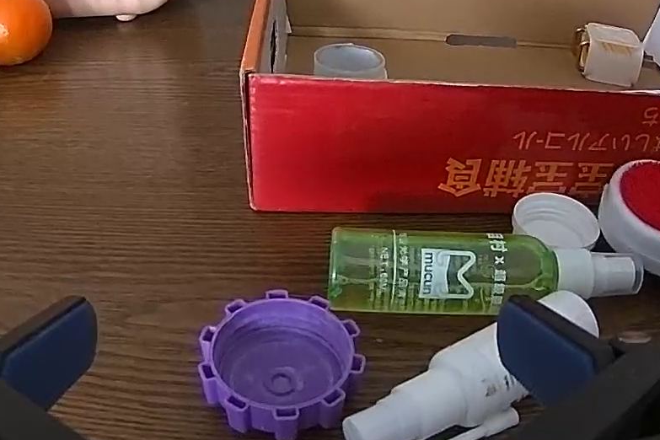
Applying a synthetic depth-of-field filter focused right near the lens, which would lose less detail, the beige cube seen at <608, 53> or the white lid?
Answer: the white lid
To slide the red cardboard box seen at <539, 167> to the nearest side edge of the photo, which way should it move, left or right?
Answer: right
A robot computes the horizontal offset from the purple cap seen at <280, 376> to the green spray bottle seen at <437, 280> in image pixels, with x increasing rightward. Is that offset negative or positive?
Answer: positive
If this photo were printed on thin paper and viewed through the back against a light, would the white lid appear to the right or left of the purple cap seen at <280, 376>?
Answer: left
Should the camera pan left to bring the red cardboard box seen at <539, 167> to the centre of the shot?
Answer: no
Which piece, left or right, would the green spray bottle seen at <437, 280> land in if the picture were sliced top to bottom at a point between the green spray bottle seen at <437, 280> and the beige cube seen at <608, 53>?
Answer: left
